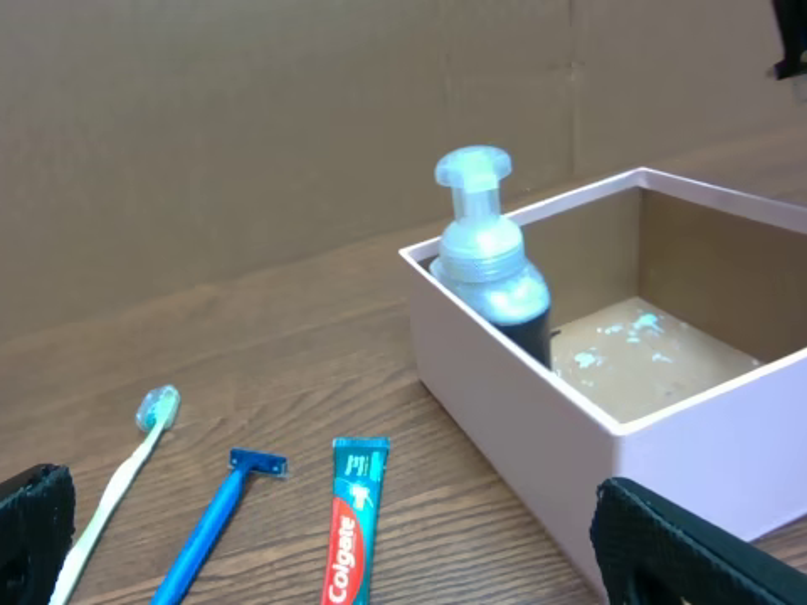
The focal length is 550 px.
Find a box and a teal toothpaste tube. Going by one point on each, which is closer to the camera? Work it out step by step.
Box: pixel (696, 400), depth ≈ 18.7 cm
Teal toothpaste tube: pixel (360, 454), depth ≈ 33.1 cm
Comparison: 18.7 < 33.1
Answer: box
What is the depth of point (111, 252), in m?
0.579
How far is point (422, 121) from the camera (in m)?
0.573
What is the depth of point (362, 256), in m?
0.590
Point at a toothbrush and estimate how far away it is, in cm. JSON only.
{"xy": [155, 414], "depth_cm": 40.9}
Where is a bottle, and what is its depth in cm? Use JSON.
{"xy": [485, 269], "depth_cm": 26.8}
